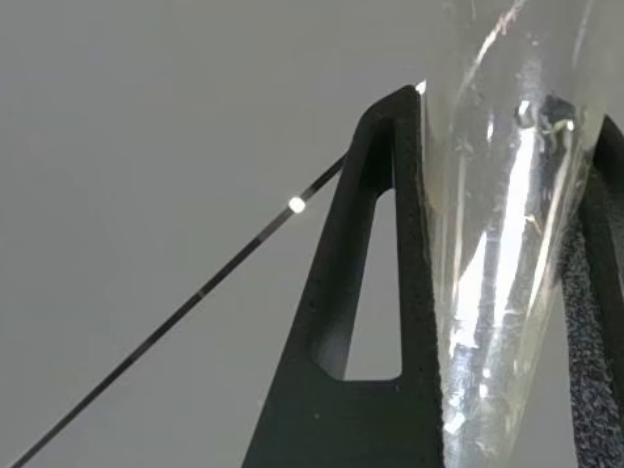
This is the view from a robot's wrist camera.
The spot at pixel 164,222 lies at roughly 17.2 inches from the camera.
The distance from the camera to the spot at pixel 98,178 comes out to 17.3 inches.
The spot at pixel 354,5 is at a depth of 14.6 inches.
From the lens, the spot at pixel 80,298 is about 18.4 inches away.
Measured from the camera, the spot at pixel 123,89 is 16.5 inches away.
The distance from the camera to the spot at pixel 75,268 is 18.2 inches.
The Euclidean distance from the spot at pixel 123,89 to the spot at pixel 75,268 measures 4.0 inches.
